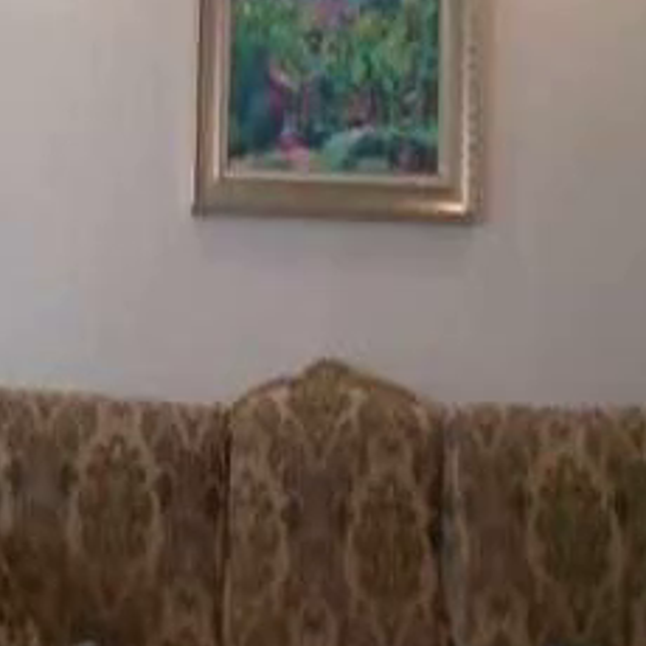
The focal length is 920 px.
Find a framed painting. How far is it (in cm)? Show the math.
Position in the image: (335, 46)
Edges: (201, 63), (473, 70)
Span in the image = √((473 − 201)² + (70 − 63)²) = 272 px
True span ≈ 78.1 cm
Distance = focal length × true span ÷ span in the image = 920 × 78.1 ÷ 272 = 264.2 cm
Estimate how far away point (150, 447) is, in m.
2.24
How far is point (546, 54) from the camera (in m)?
2.63
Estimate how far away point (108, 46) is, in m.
2.62
